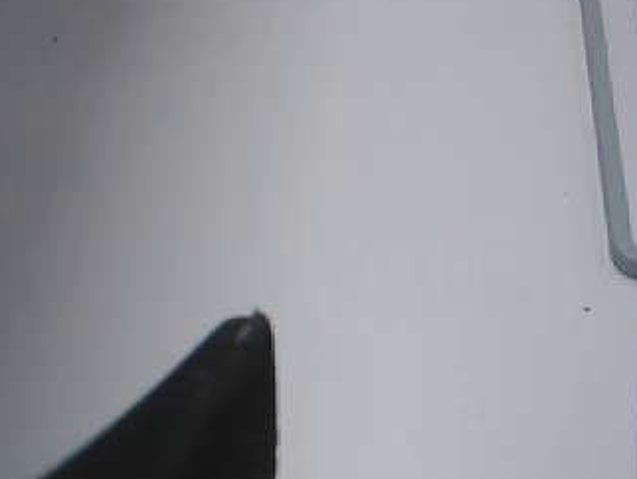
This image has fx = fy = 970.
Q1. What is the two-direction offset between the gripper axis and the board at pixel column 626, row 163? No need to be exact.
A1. Move 7 cm to the right and 9 cm down.

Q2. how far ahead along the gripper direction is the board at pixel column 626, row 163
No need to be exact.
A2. 28 cm ahead.

